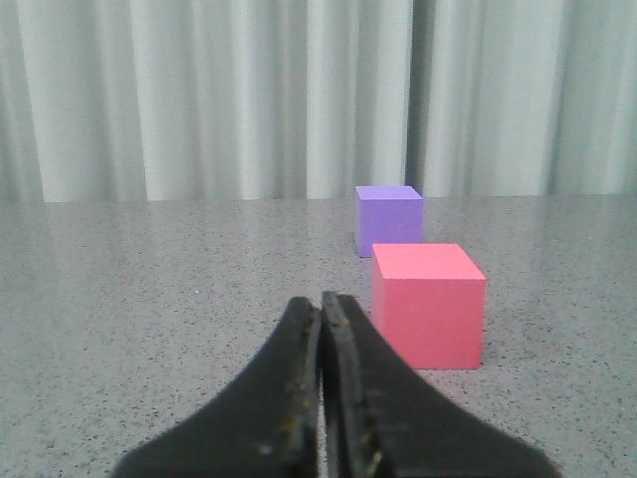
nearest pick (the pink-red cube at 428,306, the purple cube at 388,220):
pink-red cube
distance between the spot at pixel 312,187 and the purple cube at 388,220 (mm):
254
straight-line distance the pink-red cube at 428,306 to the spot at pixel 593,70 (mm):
592
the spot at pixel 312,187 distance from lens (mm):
717
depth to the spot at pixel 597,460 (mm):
233
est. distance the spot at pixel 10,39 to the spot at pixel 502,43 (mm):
668
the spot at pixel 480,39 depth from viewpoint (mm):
698
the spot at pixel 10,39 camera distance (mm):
651
